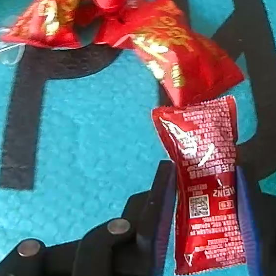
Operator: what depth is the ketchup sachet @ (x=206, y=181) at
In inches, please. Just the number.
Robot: 4.3
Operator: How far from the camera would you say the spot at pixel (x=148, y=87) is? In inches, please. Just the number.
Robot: 6.7
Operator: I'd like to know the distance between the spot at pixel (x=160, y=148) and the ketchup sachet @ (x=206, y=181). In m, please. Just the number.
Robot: 0.051
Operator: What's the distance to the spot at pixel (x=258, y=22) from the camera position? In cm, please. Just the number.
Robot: 18.0
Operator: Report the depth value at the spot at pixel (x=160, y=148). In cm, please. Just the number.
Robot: 15.8
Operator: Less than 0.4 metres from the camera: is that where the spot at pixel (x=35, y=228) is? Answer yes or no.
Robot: yes
